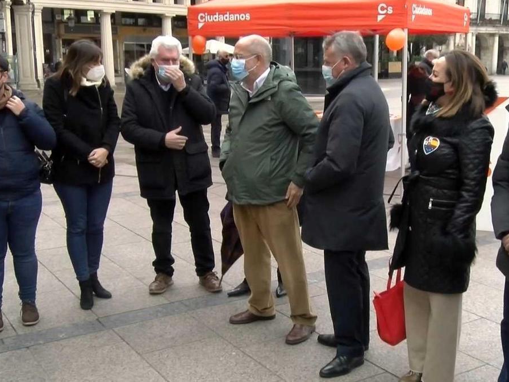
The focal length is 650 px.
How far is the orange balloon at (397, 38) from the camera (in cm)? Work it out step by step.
Edges: (395, 28), (395, 52)
Actual size ≈ 29.0 cm
Size in the image = 52 − 28 = 24 px
Depth = focal length × actual size ÷ size in the image = 650 × 29.0 ÷ 24 = 785.4 cm
